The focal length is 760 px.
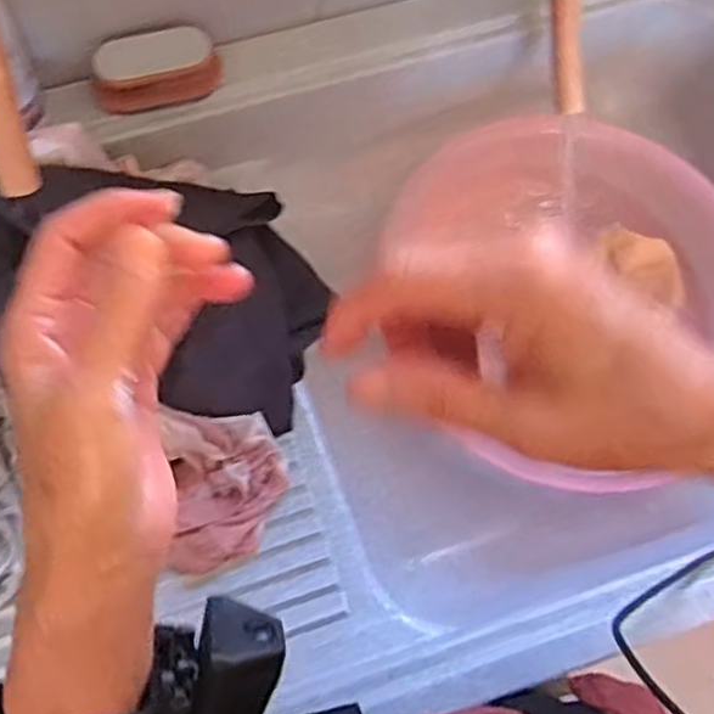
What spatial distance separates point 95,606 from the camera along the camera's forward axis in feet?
0.79

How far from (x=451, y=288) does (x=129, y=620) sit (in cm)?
15.0

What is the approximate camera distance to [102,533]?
23.3 centimetres

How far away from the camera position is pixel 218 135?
75.5 cm

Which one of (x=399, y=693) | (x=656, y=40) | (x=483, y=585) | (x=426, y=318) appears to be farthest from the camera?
(x=656, y=40)

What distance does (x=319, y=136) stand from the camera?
2.566ft

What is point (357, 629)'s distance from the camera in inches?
23.01

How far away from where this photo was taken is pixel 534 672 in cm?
55.6

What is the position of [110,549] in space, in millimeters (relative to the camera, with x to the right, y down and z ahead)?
(-77, 58, 238)

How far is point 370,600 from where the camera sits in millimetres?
596

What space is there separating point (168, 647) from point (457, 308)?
6.73 inches

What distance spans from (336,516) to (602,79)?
573 mm

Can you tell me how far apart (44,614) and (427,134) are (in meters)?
0.66

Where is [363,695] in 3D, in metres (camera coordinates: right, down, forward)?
(0.000, 0.219, 0.545)

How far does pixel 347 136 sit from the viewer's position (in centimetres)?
78.6

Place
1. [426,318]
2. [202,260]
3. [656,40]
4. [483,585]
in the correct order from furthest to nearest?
1. [656,40]
2. [483,585]
3. [202,260]
4. [426,318]

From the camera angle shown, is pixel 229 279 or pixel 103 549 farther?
pixel 229 279

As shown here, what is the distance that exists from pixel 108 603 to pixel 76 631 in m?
0.01

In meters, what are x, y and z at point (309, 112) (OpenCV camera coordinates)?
(-0.051, -0.258, 0.766)

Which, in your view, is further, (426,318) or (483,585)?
(483,585)

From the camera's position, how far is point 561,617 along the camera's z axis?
563 millimetres
